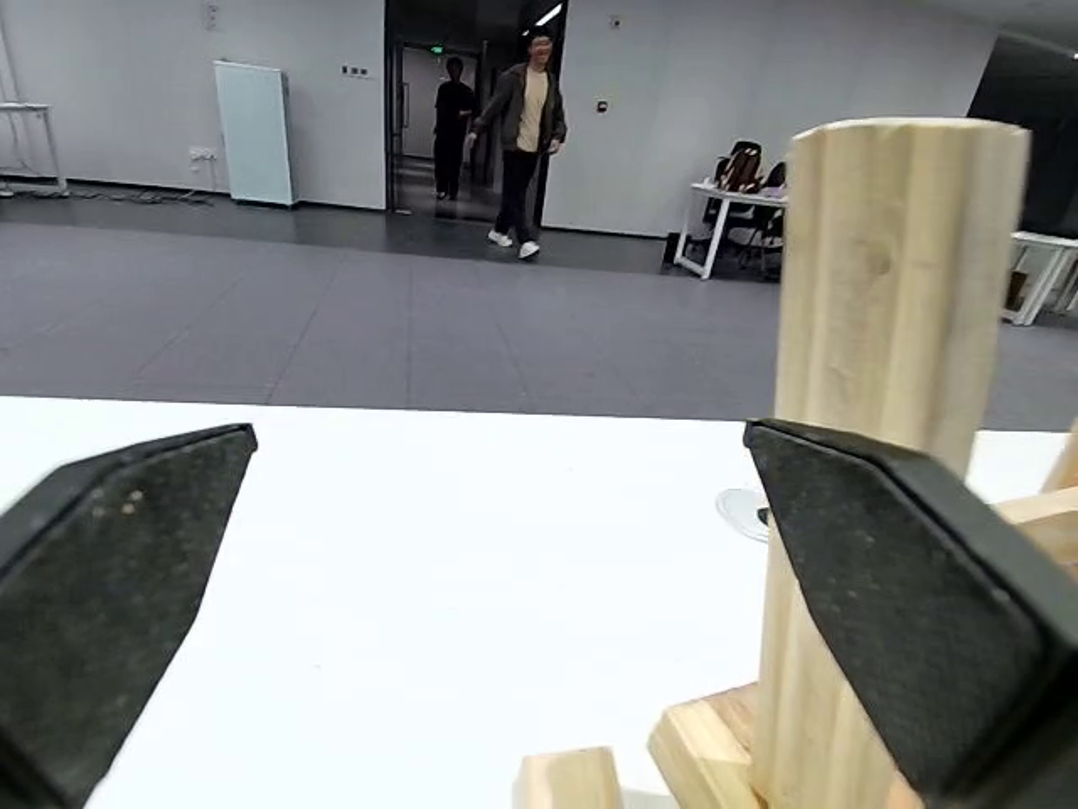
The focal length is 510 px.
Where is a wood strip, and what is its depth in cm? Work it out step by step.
Location: (578, 779)
Endpoints: (519, 778), (617, 778)
Apparent span = 617 − 519 = 98 px
Physical span ≈ 3.7 cm
Depth = focal length × physical span ÷ apparent span = 510 × 3.7 ÷ 98 = 19.3 cm
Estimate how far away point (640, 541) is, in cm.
33.8
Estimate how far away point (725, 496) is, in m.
0.40
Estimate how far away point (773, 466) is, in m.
0.09
